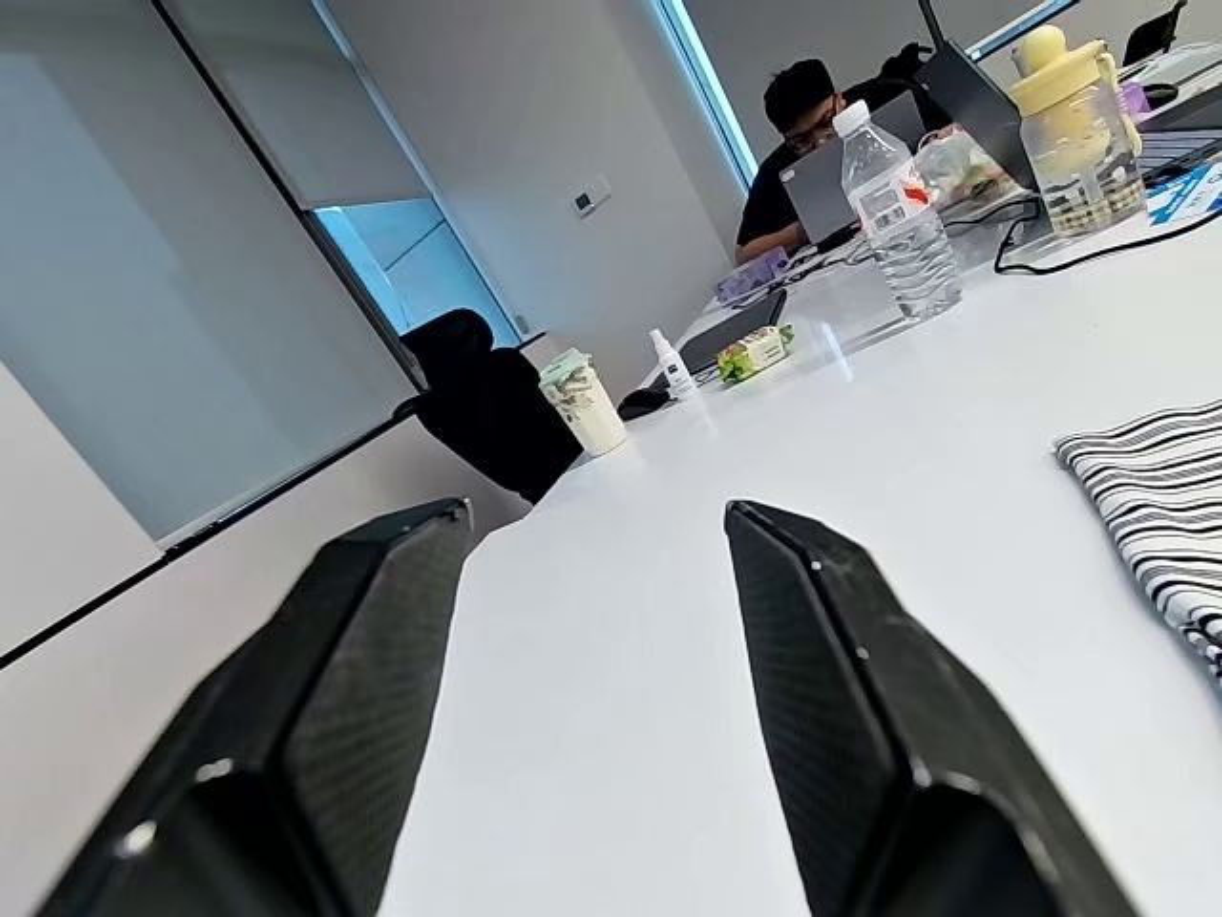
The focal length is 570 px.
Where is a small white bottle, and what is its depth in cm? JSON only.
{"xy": [680, 381], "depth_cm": 92.3}
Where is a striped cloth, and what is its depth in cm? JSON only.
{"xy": [1152, 472], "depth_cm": 26.8}
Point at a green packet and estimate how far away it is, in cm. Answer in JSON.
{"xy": [766, 344], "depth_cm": 81.1}
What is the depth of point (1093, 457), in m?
0.295
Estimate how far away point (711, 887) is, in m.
0.221
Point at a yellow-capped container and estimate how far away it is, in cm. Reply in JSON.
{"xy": [1079, 138], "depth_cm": 55.2}
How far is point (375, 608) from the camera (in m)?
0.066
